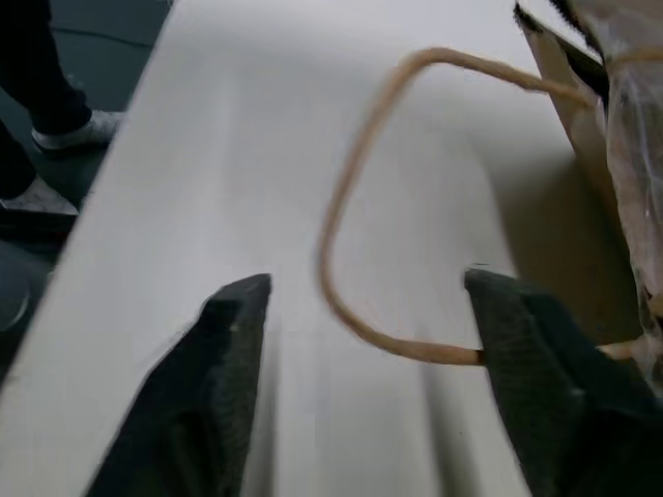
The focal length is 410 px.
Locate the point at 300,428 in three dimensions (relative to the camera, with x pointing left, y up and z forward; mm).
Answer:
(8, -56, 126)

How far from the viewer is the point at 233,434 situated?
6.8 centimetres

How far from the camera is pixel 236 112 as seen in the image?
197 millimetres

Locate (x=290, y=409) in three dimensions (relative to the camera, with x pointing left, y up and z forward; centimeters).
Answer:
(1.1, -5.1, 12.8)

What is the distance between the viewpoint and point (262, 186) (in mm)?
174

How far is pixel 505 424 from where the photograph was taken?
0.08 m

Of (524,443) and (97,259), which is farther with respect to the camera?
(97,259)

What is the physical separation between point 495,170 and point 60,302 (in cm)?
19.9

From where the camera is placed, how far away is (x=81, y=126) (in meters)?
1.03

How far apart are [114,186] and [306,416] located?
0.382 ft

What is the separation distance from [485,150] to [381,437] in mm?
153

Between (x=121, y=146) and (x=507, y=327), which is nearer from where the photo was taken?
(x=507, y=327)

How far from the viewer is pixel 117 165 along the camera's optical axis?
0.17 meters

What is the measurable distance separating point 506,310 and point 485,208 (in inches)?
4.83

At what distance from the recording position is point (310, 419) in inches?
5.04

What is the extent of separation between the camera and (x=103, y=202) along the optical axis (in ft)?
0.52

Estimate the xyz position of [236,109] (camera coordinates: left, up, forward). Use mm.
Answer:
(43, 68, 198)

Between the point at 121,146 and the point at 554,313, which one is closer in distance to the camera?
the point at 554,313

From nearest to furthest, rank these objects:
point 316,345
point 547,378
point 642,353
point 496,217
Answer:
1. point 547,378
2. point 642,353
3. point 316,345
4. point 496,217

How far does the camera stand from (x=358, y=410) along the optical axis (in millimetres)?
132

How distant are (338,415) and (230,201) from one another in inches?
3.65

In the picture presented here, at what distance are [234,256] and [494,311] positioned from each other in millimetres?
97

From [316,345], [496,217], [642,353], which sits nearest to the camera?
[642,353]
